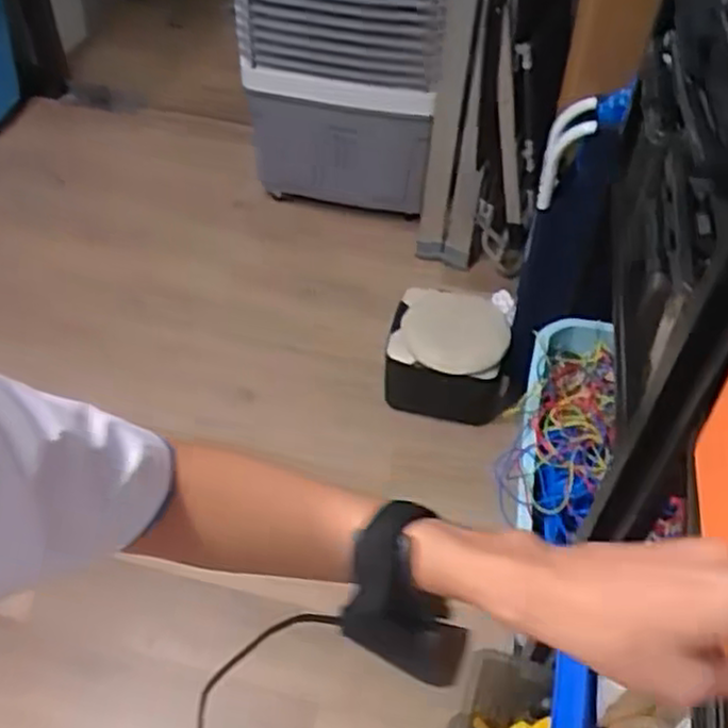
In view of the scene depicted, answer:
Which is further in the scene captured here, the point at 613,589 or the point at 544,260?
the point at 544,260

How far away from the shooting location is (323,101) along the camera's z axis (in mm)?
2074

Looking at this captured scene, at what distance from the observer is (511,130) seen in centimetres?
192.6

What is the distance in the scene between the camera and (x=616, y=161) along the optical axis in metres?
1.405

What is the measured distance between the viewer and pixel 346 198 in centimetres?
226.0

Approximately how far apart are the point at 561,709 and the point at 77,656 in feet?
3.440

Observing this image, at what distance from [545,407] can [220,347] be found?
113.8cm

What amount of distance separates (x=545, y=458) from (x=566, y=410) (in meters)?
0.095

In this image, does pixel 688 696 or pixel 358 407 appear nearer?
pixel 688 696

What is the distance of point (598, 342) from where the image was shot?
59.51 inches

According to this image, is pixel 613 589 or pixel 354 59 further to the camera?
pixel 354 59

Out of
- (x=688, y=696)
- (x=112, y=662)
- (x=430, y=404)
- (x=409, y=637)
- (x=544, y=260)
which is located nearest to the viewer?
(x=688, y=696)

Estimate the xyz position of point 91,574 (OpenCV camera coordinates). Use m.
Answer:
(-0.569, 0.438, 1.614)

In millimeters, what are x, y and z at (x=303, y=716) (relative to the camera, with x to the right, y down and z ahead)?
(-113, 660, 1449)

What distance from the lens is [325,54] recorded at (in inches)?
79.42

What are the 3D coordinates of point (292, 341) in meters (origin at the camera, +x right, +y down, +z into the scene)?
(-0.197, -0.063, 2.119)

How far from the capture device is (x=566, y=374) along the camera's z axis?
1.498 meters

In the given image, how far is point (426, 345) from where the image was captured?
1823 mm

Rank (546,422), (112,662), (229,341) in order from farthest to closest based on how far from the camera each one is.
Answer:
(229,341) → (112,662) → (546,422)

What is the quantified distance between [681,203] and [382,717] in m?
1.048

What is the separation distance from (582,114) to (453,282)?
0.839 meters

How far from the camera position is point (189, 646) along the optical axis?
1.545 meters

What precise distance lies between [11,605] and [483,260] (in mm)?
1494
